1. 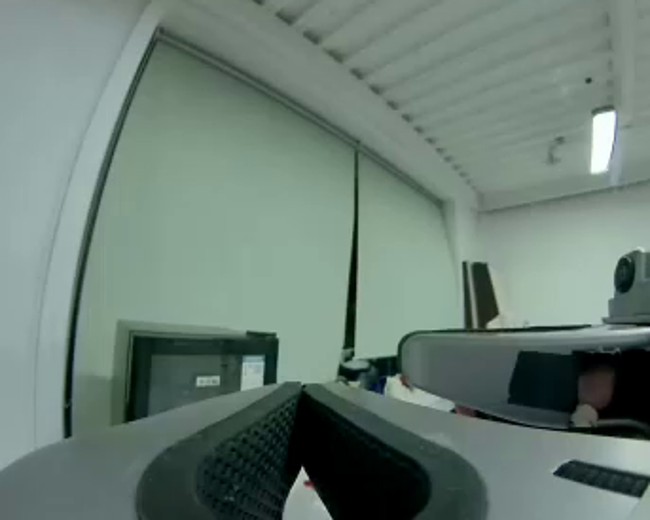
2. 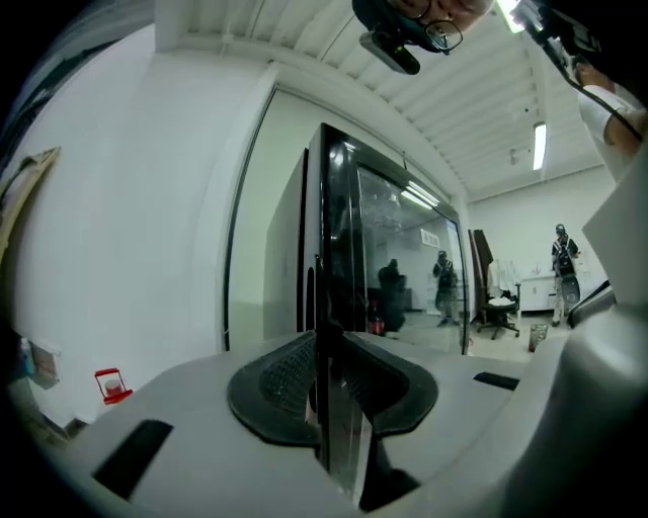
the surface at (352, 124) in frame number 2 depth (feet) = 5
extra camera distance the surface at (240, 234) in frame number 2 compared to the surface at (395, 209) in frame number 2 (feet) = 2
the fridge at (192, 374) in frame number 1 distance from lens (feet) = 2
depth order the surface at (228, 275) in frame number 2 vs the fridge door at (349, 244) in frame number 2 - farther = surface at (228, 275) in frame number 2
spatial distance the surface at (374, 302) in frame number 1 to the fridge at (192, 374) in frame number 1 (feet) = 7
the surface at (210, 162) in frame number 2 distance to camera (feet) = 2
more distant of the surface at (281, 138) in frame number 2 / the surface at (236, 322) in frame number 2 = surface at (281, 138) in frame number 2
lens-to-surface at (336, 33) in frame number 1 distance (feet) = 6
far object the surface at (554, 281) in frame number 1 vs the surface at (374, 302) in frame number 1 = surface at (554, 281) in frame number 1
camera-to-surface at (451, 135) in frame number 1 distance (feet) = 9
